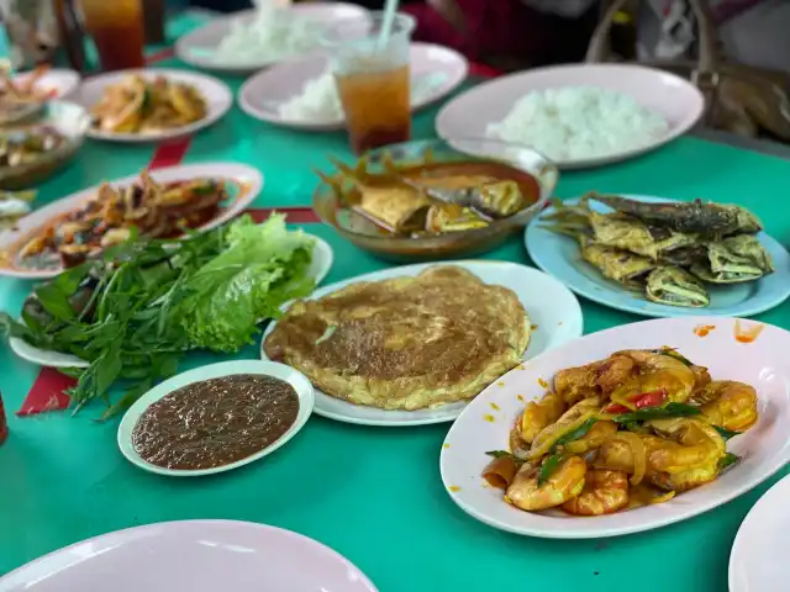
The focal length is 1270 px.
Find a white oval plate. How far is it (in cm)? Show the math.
Pixel: (73, 361)
Opposite edges: (24, 359), (332, 255)
Span in the image = √((332 − 24)² + (359 − 255)²) = 325 px
Actual span ≈ 23.6 cm
Depth = focal length × actual span / span in the image = 1270 × 23.6 / 325 = 92.2 cm
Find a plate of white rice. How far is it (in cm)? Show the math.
Pixel: (577, 111)
Opposite edges: (438, 116), (702, 109)
Span in the image = √((702 − 438)² + (116 − 109)²) = 264 px
Actual span ≈ 24.4 cm
Depth = focal length × actual span / span in the image = 1270 × 24.4 / 264 = 117.4 cm
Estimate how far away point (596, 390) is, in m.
0.783
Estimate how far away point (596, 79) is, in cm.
125.9
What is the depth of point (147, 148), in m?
1.336
